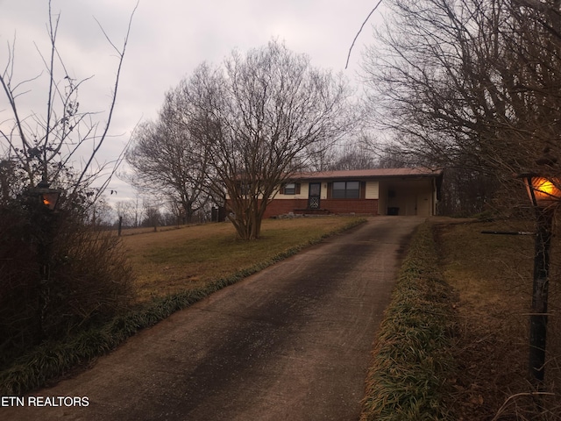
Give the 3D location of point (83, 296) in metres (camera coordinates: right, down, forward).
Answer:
(-2.54, 1.12, 4.62)

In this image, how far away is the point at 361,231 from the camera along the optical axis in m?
14.6

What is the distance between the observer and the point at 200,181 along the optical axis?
13656mm

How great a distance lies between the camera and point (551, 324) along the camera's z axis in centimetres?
297

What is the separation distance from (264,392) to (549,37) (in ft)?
13.9

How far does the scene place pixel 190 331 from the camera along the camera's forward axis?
4.82 meters

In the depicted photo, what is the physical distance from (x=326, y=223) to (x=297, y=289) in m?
12.1

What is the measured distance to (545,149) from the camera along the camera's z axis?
2.54m

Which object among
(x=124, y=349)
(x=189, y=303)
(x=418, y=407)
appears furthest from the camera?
(x=189, y=303)

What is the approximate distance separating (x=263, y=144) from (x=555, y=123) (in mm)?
10955

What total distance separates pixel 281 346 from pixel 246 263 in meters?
4.68

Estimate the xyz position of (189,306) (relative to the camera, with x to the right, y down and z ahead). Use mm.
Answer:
(-1451, 1536, 5723)

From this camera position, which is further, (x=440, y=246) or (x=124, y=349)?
(x=440, y=246)

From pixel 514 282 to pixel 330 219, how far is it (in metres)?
16.9

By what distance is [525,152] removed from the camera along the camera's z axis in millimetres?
3039

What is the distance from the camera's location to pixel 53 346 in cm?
408

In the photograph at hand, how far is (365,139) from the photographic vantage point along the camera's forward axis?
503 inches

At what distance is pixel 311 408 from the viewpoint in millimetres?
3176

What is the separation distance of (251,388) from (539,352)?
2507 millimetres

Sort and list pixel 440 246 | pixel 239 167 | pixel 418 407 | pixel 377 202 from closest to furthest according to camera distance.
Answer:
pixel 418 407 → pixel 440 246 → pixel 239 167 → pixel 377 202

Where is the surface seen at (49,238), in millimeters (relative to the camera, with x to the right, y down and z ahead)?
(-2739, 327, 4242)

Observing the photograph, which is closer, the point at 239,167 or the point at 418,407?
the point at 418,407

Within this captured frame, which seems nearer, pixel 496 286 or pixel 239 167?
pixel 496 286
